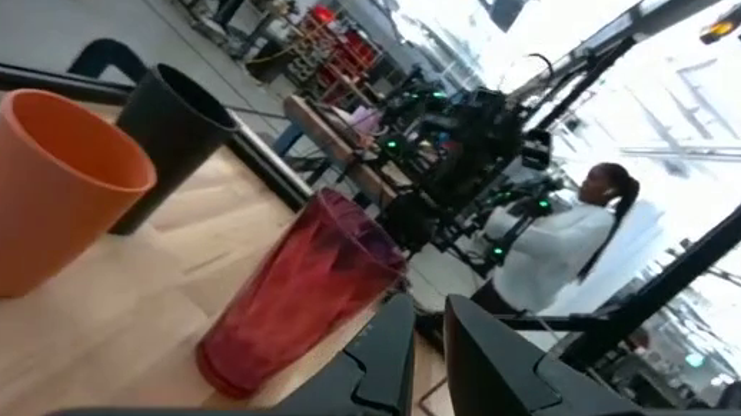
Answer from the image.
- the black cup at [178, 133] offset left or right of the fingertips: Left by 0.172 m.
- Up/down (gripper camera) from the gripper's centerline to the black cup at [178, 133]: Up.
- finger alignment to the small orange cup at [39, 190]: Left by 0.182 m / up by 0.001 m.
- forward reach from the fingertips to the small orange cup at [39, 190]: 0.119 m.
- Euclidean distance to the larger translucent red-pink cup at [296, 298] from fingertips: 0.214 m.
